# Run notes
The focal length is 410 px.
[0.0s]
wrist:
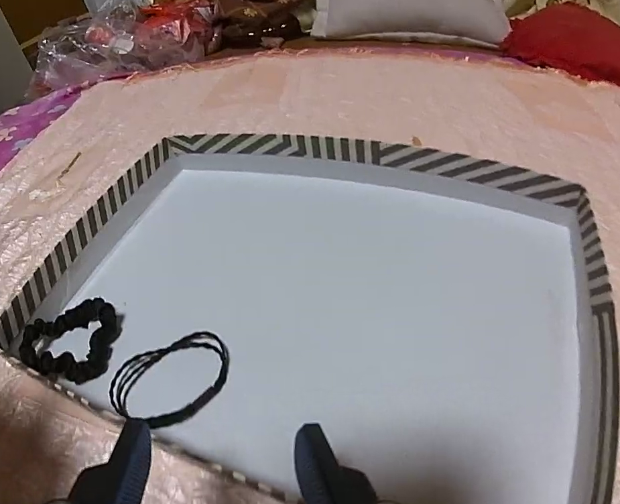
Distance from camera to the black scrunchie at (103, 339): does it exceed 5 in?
yep
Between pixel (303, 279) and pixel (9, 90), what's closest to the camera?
pixel (303, 279)
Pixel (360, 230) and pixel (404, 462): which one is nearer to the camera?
pixel (404, 462)
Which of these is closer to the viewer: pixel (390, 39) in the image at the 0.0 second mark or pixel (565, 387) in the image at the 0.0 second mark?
pixel (565, 387) in the image at the 0.0 second mark
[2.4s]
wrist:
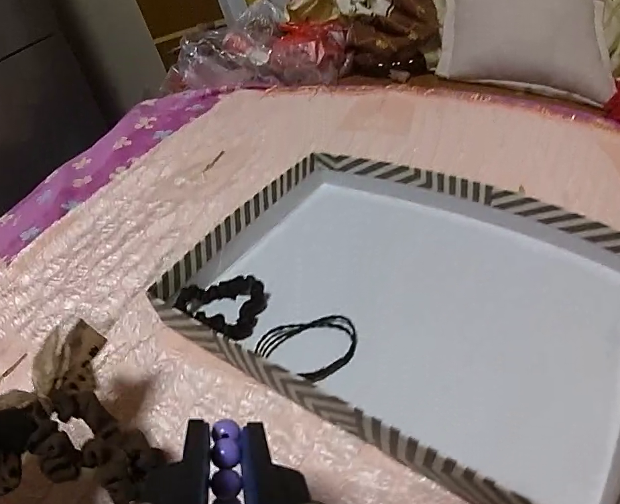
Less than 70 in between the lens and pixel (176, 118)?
yep
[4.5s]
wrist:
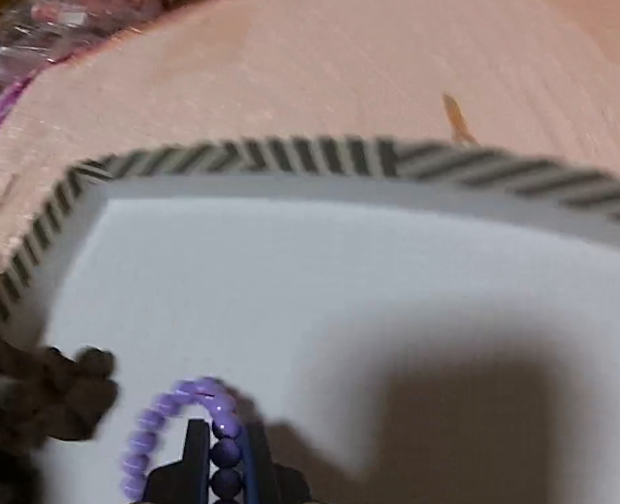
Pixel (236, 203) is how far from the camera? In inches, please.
7.7
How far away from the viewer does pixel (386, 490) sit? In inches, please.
4.3
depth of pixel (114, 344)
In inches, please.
6.6
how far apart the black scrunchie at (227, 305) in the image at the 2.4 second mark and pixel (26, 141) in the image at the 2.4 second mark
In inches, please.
49.6
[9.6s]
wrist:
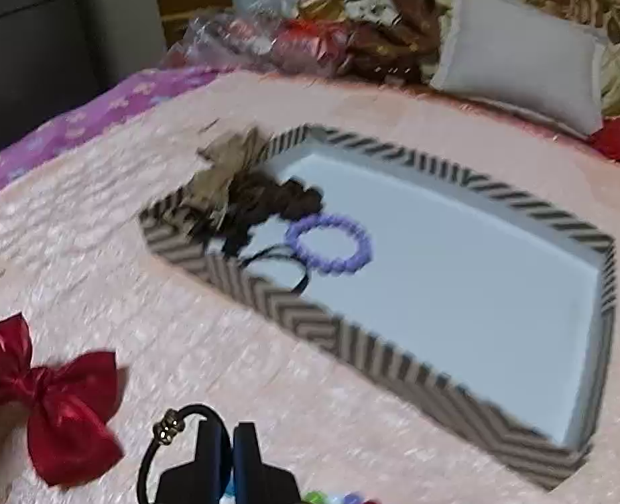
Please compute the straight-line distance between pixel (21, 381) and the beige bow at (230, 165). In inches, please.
9.2
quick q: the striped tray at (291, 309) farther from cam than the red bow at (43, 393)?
yep
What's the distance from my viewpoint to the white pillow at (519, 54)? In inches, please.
30.8
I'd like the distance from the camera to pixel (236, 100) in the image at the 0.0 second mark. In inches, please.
18.5
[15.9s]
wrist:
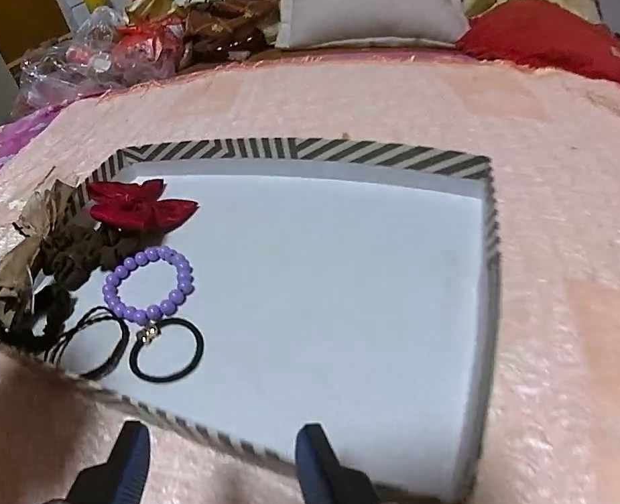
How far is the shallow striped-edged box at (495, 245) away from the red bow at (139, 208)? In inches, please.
9.7
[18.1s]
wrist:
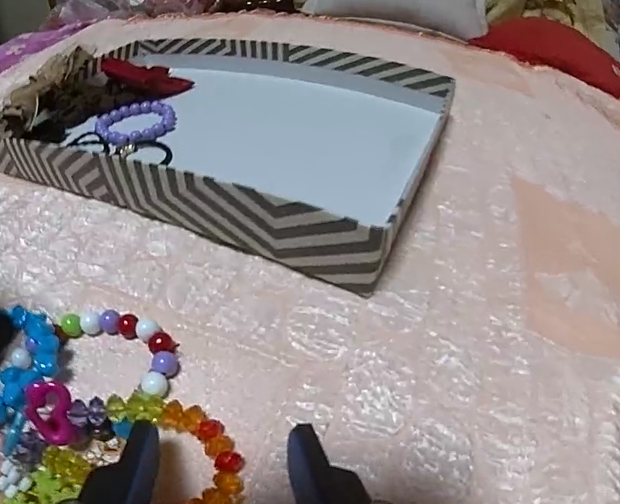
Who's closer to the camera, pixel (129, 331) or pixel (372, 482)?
pixel (372, 482)
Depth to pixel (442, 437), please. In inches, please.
5.1
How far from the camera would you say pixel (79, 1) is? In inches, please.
28.8
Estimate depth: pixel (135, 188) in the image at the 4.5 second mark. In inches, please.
8.4
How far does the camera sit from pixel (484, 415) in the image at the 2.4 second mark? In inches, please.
8.1
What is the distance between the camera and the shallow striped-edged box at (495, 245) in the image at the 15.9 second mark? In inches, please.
8.1
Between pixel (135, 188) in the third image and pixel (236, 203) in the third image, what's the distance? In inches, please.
2.6
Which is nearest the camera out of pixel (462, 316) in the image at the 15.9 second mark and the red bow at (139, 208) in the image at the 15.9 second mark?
pixel (462, 316) in the image at the 15.9 second mark
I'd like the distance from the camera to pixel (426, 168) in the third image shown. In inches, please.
5.7
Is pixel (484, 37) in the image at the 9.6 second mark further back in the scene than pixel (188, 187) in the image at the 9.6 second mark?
yep
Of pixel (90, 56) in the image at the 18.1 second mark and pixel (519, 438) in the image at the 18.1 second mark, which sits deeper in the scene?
pixel (90, 56) in the image at the 18.1 second mark
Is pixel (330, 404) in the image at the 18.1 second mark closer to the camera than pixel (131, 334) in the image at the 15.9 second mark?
yep
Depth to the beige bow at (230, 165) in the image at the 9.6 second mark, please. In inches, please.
13.2
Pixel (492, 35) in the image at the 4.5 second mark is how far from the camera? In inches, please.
9.5
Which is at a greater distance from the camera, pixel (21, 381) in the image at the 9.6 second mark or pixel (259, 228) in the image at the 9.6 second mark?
pixel (259, 228) in the image at the 9.6 second mark
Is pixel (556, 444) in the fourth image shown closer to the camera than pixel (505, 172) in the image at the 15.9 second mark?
yep
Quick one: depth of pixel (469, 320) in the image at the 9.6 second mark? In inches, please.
10.1
